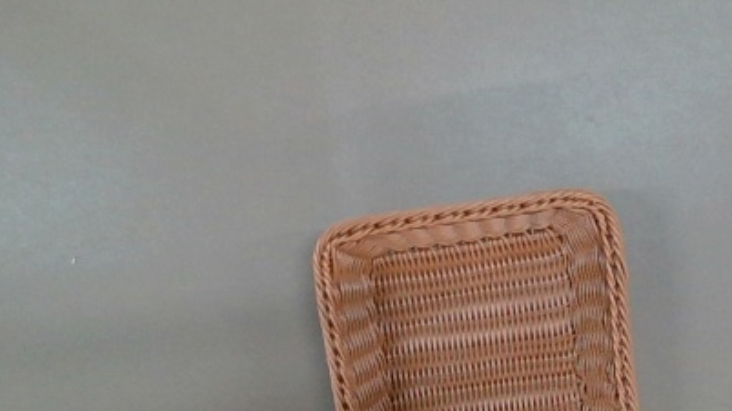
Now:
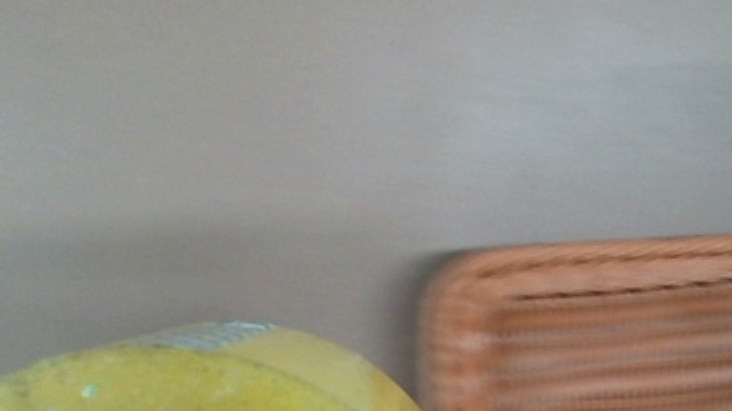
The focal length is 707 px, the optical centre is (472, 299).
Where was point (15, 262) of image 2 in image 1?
[102, 253]
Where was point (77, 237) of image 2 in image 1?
[133, 236]
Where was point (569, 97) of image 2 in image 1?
[410, 124]
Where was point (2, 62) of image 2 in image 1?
[89, 142]
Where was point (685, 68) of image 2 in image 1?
[484, 96]
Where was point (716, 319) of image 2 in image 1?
[529, 258]
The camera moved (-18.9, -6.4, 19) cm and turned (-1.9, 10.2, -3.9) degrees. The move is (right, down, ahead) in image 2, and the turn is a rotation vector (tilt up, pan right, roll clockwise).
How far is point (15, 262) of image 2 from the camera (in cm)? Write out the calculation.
In image 1: (102, 253)
Lens distortion: small
Corrected for the turn = (102, 253) rotated by (1.9, -10.2, 3.9) degrees = (-73, 189)
Disparity in x = -73 - 15 = -88 px
Pixels from centre = -73 - 472 = -545 px
Depth = (focal length * move right - pixels from centre * move ahead) / disparity = (707 * (-18.9) - (-545) * 19) / (-88) = (-13362.3 - (-10355)) / (-88) = -3007.3 / (-88) = 34.2 cm
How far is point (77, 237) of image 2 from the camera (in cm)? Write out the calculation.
In image 1: (133, 236)
Lens distortion: small
Corrected for the turn = (133, 236) rotated by (1.9, -10.2, 3.9) degrees = (-33, 174)
Disparity in x = -33 - 77 = -110 px
Pixels from centre = -33 - 472 = -505 px
Depth = (focal length * move right - pixels from centre * move ahead) / disparity = (707 * (-18.9) - (-505) * 19) / (-110) = (-13362.3 - (-9595)) / (-110) = -3767.3 / (-110) = 34.2 cm
